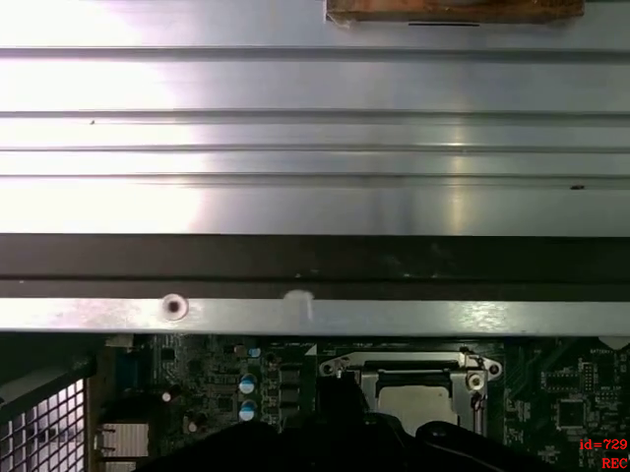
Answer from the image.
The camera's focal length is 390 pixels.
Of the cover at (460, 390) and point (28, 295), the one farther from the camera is the cover at (460, 390).
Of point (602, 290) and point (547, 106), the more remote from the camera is point (547, 106).
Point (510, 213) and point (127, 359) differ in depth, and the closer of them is point (127, 359).
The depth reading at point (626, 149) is 25.1 cm.
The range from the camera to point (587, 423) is 22.0 cm.
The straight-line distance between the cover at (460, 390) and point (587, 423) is 7.9 cm.
